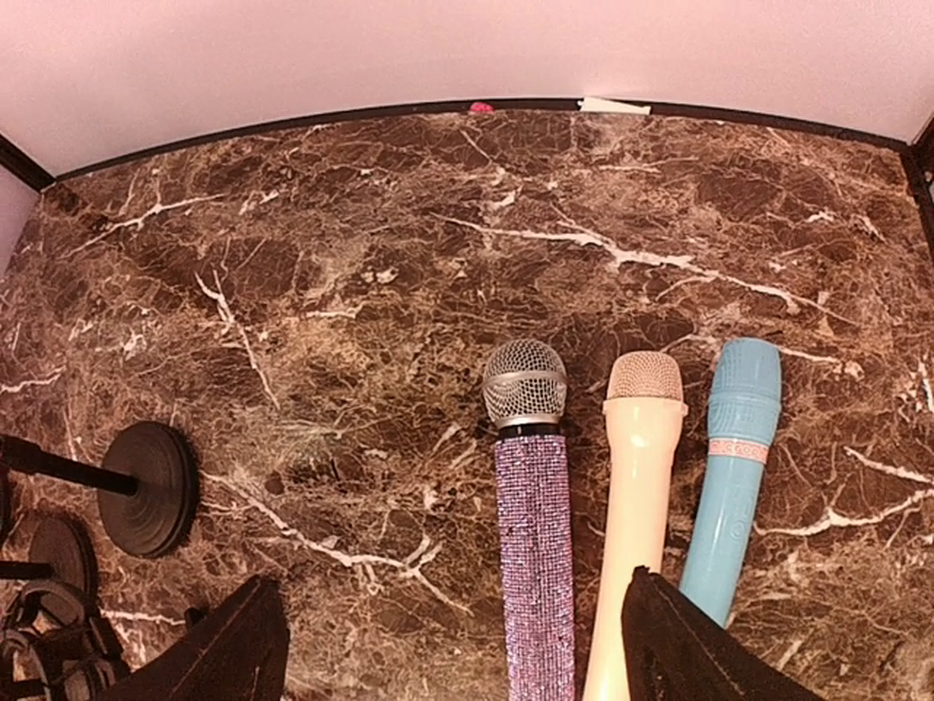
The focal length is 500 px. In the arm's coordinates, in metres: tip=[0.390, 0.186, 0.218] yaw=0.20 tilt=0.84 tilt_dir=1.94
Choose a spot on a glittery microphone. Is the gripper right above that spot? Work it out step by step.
Glittery microphone: pixel (533, 555)
Spot straight below the gripper: (517, 563)
Gap right in the picture: about 0.009 m
Gap up in the picture: about 0.003 m
Picture right, in the arm's axes = (cos(yaw), sin(yaw)) = (cos(0.20), sin(0.20)) = (0.980, 0.199)
Picture up, in the arm's axes = (-sin(yaw), cos(yaw)) = (-0.199, 0.980)
Move = gap right * picture right + gap up * picture up = 0.009 * (0.980, 0.199) + 0.003 * (-0.199, 0.980) = (0.008, 0.005) m
New position = tip + move = (0.390, 0.186) + (0.008, 0.005) = (0.398, 0.191) m
Distance to move = sqrt(0.008^2 + 0.005^2) = 0.009 m
Lined up (within 0.02 m)? 0.009 < 0.02, so yes
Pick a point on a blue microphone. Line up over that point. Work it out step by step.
Blue microphone: pixel (733, 469)
Spot straight below the gripper: (517, 563)
Gap right in the picture: about 0.121 m
Gap up in the picture: about 0.040 m
Picture right, in the arm's axes = (cos(yaw), sin(yaw)) = (cos(0.20), sin(0.20)) = (0.980, 0.199)
Picture up, in the arm's axes = (-sin(yaw), cos(yaw)) = (-0.199, 0.980)
Move = gap right * picture right + gap up * picture up = 0.121 * (0.980, 0.199) + 0.040 * (-0.199, 0.980) = (0.111, 0.063) m
New position = tip + move = (0.390, 0.186) + (0.111, 0.063) = (0.501, 0.249) m
Distance to move = sqrt(0.111^2 + 0.063^2) = 0.128 m
Lined up to begin with (within 0.02 m)? 0.128 >= 0.02, so no
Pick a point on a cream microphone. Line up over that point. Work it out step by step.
Cream microphone: pixel (631, 497)
Spot straight below the gripper: (517, 563)
Gap right in the picture: about 0.062 m
Gap up in the picture: about 0.031 m
Picture right, in the arm's axes = (cos(yaw), sin(yaw)) = (cos(0.20), sin(0.20)) = (0.980, 0.199)
Picture up, in the arm's axes = (-sin(yaw), cos(yaw)) = (-0.199, 0.980)
Move = gap right * picture right + gap up * picture up = 0.062 * (0.980, 0.199) + 0.031 * (-0.199, 0.980) = (0.055, 0.043) m
New position = tip + move = (0.390, 0.186) + (0.055, 0.043) = (0.445, 0.229) m
Distance to move = sqrt(0.055^2 + 0.043^2) = 0.070 m
Lined up to begin with (within 0.02 m)? 0.070 >= 0.02, so no
